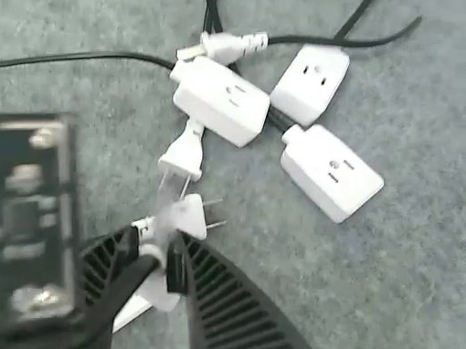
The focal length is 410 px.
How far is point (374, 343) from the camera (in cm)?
22.3
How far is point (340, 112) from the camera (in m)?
0.257
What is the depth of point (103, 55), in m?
0.246
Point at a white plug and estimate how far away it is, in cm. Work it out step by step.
Pixel: (336, 180)
Endpoints: (288, 130), (362, 204)
Size in pixels = sqrt((362 - 288)^2 + (204 - 130)^2) = 105 px
Actual size ≈ 5.6 cm
Depth = focal length * actual size / size in pixels = 410 * 5.6 / 105 = 21.9 cm
